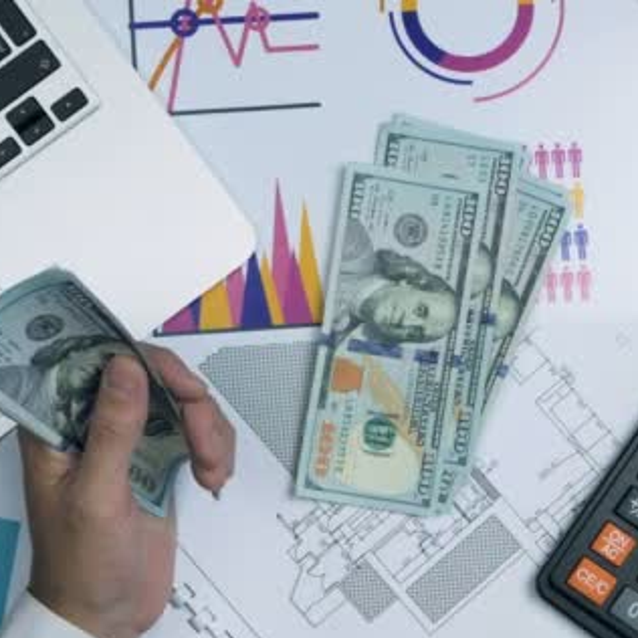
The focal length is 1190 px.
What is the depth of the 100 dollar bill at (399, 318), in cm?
68.4
